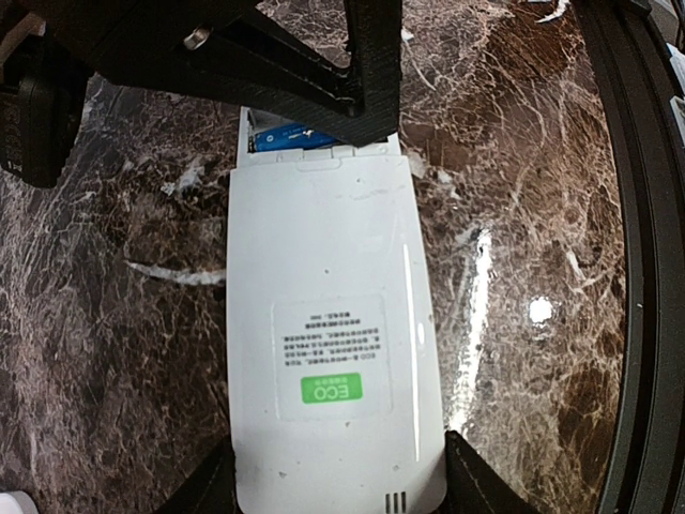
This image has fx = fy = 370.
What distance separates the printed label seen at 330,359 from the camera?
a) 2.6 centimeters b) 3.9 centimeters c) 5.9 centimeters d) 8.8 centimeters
d
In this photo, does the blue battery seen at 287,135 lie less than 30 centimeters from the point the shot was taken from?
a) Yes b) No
a
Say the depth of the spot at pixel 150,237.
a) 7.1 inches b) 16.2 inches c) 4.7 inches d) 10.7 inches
c
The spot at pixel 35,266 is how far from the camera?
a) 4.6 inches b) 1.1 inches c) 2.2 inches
a
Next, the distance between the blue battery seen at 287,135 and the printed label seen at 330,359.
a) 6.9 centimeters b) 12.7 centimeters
a
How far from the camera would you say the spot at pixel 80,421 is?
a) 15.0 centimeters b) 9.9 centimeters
b
